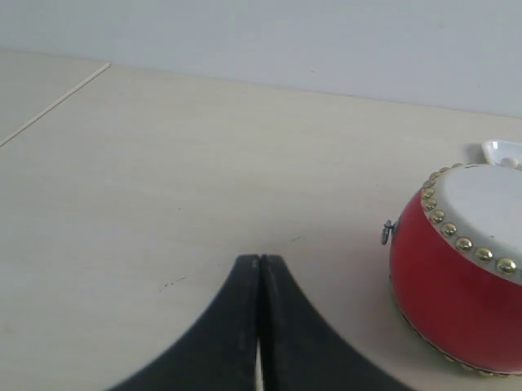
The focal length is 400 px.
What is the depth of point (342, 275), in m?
0.341
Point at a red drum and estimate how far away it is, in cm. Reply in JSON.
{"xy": [455, 252], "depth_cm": 24.2}
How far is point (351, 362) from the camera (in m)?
0.067
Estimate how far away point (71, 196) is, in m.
0.407
